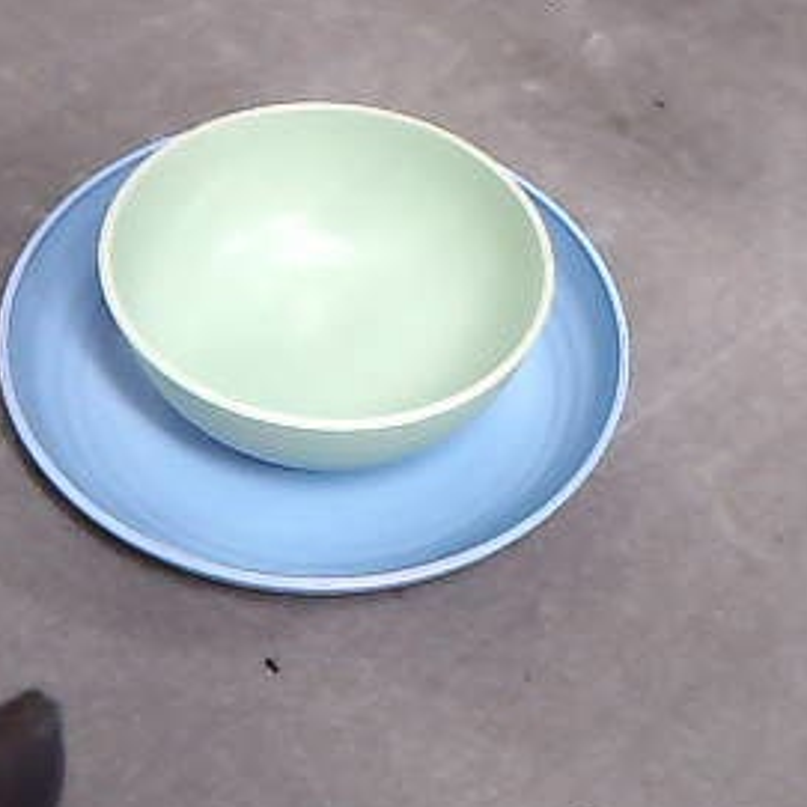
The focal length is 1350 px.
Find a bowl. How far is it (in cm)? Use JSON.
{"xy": [323, 269], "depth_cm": 46.6}
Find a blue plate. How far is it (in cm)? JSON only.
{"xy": [230, 516], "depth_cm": 41.1}
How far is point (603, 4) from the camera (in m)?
0.608
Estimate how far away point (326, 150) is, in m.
0.452
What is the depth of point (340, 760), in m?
0.376
